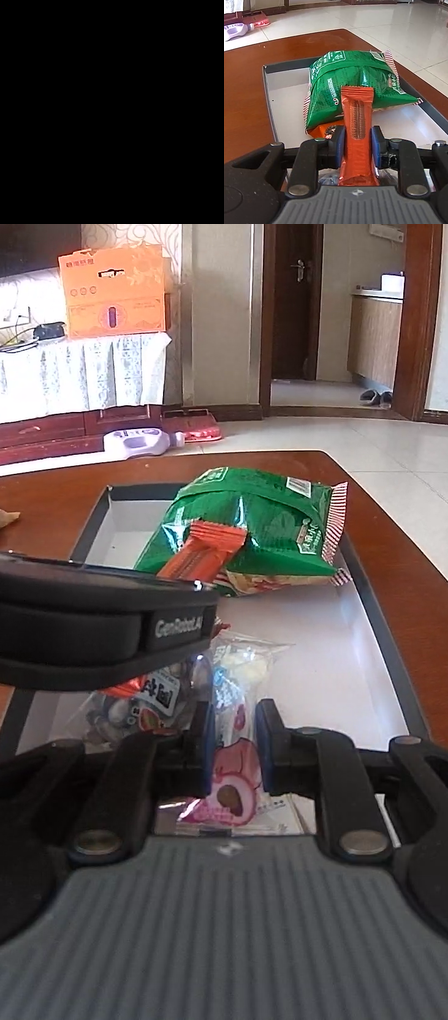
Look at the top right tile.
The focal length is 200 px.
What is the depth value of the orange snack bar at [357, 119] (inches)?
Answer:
5.7 inches
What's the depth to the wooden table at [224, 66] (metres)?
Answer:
0.327 metres
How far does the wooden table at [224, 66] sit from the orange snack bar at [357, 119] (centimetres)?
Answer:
30.1 centimetres
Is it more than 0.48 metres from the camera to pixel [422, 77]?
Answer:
Yep
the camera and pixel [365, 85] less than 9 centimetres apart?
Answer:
Nope
